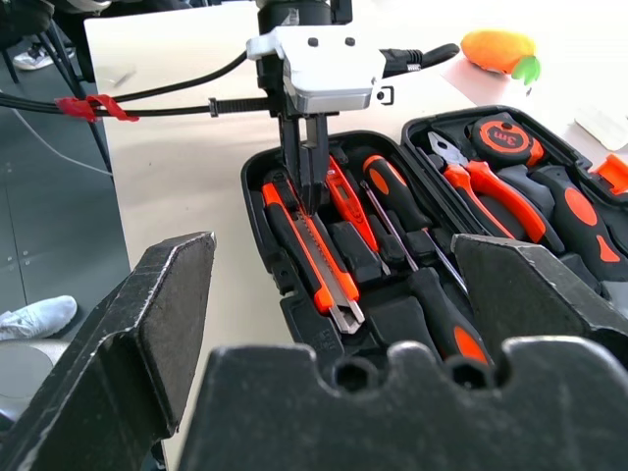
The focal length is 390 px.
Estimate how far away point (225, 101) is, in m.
0.244
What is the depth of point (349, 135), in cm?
33.3
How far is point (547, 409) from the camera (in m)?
0.044
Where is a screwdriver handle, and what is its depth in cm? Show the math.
Location: (389, 183)
Edges: (383, 202), (407, 186)
Span in pixels = √((407 - 383)² + (202 - 186)²) = 29 px
Actual span ≈ 2.3 cm
Depth = focal length × actual span / span in pixels = 390 × 2.3 / 29 = 30.9 cm
